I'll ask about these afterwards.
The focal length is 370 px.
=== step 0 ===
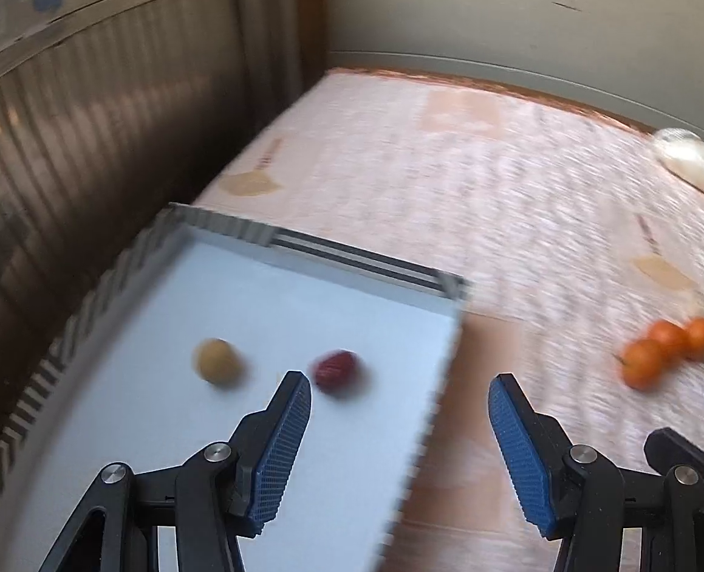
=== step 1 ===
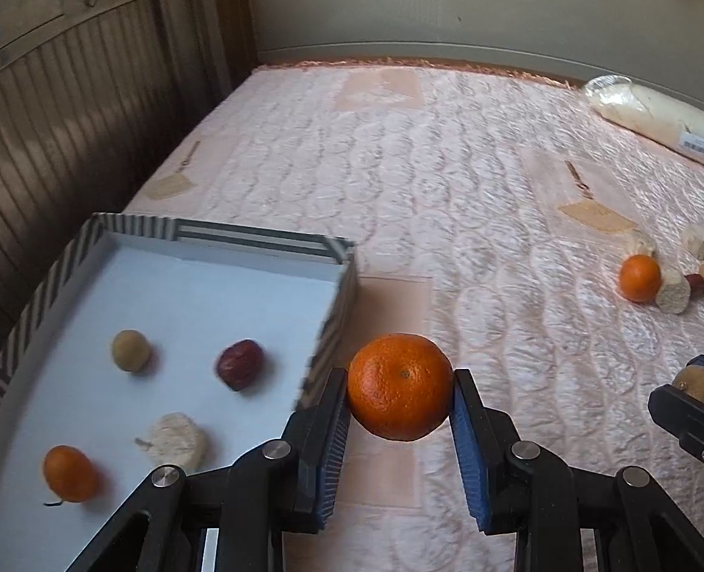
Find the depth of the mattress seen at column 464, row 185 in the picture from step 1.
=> 29 cm
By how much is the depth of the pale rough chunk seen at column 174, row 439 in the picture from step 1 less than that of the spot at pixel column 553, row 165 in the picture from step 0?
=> 19 cm
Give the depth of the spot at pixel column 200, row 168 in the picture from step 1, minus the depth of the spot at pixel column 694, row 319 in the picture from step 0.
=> 16 cm
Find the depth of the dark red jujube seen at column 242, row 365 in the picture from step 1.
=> 18 cm
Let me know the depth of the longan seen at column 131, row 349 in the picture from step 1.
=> 19 cm
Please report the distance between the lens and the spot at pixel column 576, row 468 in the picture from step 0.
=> 6 cm
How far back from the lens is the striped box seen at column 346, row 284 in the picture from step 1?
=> 20 cm
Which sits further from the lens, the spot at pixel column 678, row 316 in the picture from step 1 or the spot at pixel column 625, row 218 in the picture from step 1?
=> the spot at pixel column 625, row 218 in the picture from step 1
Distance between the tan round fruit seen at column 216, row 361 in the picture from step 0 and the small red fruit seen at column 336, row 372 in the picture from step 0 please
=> 7 cm
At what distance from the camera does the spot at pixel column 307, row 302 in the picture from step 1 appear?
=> 22 cm
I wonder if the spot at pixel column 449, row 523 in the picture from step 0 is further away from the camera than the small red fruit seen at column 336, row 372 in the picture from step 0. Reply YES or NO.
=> NO
